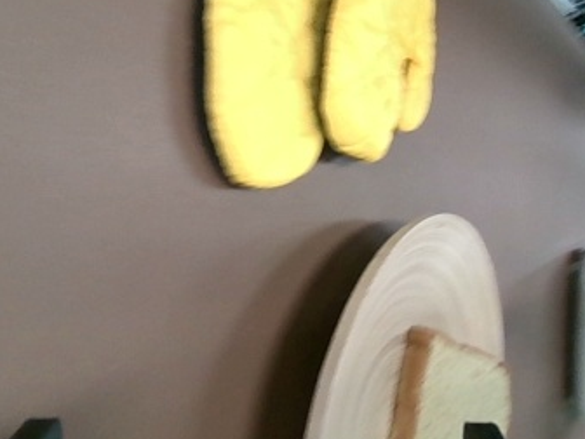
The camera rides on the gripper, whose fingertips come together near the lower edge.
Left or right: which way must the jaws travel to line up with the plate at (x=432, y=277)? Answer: right
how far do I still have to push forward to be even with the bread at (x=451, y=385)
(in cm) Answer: 28.8
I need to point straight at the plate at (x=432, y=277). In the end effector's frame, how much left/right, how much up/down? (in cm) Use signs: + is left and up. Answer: -9.6, -3.2
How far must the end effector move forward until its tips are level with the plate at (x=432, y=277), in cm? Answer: 30.1
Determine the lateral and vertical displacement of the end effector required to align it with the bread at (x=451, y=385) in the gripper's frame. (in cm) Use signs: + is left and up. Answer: -10.8, -10.4
